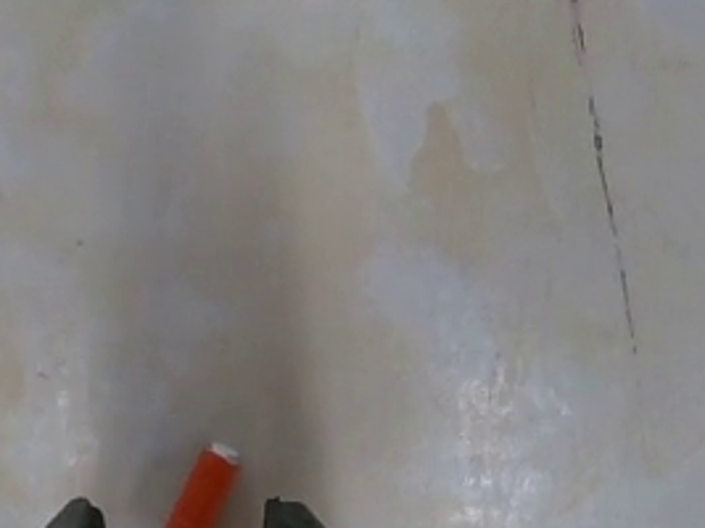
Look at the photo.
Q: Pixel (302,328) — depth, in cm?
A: 15.7
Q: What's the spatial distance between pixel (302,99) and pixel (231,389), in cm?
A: 4.5
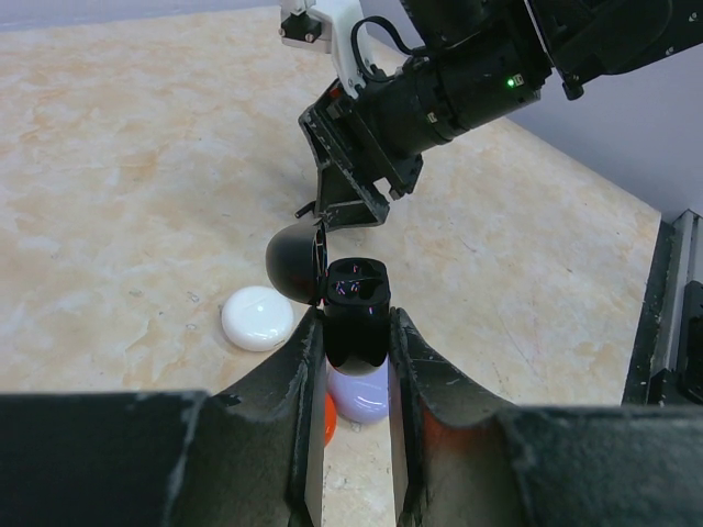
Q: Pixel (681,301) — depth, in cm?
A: 49.3
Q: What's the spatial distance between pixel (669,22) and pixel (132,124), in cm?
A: 42.7
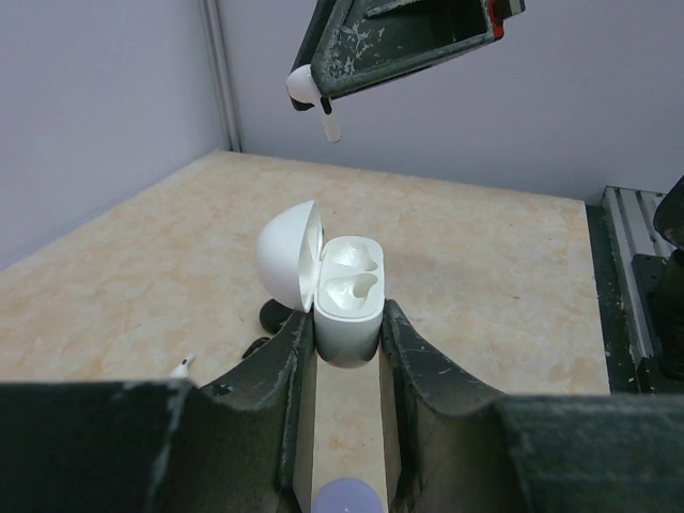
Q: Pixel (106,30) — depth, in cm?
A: 60.9
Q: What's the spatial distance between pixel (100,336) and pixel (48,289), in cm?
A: 13.1
